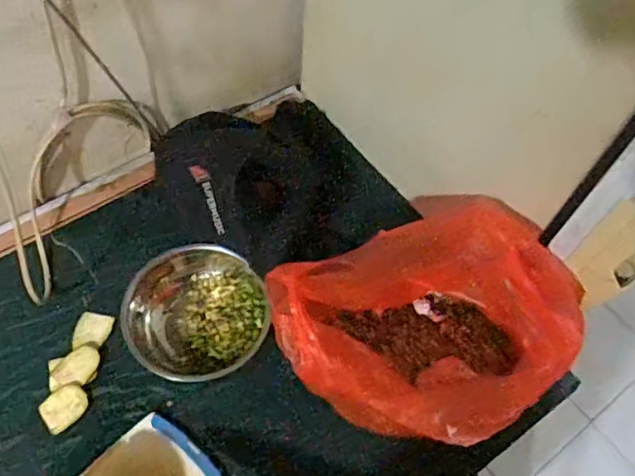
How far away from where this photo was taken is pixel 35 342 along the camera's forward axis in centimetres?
73.1

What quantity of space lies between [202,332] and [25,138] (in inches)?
13.50

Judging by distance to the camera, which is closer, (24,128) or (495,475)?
(24,128)

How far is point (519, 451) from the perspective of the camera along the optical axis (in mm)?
1409

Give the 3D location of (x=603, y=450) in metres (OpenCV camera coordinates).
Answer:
(0.715, 0.534, 1.443)

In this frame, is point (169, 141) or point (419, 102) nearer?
point (419, 102)

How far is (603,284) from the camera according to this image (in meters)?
0.64

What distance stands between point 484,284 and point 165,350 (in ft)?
1.31

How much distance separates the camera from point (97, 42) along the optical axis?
0.70 meters

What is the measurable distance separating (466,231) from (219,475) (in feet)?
1.37

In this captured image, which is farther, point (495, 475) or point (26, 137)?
point (495, 475)

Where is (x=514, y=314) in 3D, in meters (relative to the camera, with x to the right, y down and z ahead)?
(0.217, 0.085, 0.633)

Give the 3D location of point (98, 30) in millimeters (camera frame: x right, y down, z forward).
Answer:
(-271, -257, 693)

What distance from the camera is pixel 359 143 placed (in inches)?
35.77

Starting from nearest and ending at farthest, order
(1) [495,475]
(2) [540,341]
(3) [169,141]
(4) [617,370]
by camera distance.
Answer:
(2) [540,341] < (3) [169,141] < (1) [495,475] < (4) [617,370]

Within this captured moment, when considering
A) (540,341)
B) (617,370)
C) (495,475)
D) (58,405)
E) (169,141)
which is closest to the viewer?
(540,341)

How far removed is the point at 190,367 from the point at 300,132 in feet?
1.40

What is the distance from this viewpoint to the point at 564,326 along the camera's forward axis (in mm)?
597

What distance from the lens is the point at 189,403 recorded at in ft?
2.28

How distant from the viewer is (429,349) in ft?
2.34

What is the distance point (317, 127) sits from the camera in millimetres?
943

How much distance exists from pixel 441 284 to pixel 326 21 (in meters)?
0.42

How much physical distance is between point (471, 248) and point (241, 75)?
1.655 ft
